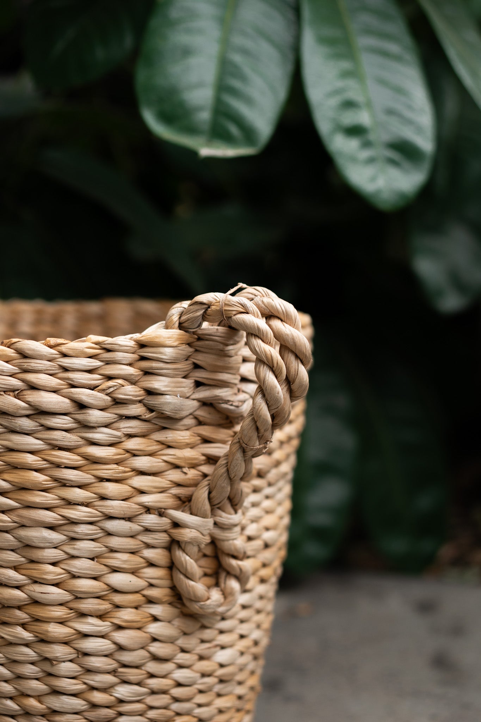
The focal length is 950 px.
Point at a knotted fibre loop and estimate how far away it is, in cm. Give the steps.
Pixel: (251, 434)
Opposite edges: (205, 613), (265, 290)
Span in pixels = sqrt((265 - 205)^2 + (613 - 290)^2) = 329 px
Actual span: about 14.8 cm
Depth = focal length * actual span / span in pixels = 950 * 14.8 / 329 = 42.7 cm
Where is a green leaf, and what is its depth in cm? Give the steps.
Pixel: (323, 466)
Opposite edges: (312, 568), (327, 341)
Span in pixels = sqrt((327 - 312)^2 + (568 - 341)^2) = 227 px
Actual span: about 18.3 cm
Depth = focal length * actual span / span in pixels = 950 * 18.3 / 227 = 76.6 cm
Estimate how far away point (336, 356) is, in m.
0.82
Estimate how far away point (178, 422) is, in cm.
44.2
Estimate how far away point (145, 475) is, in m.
0.44
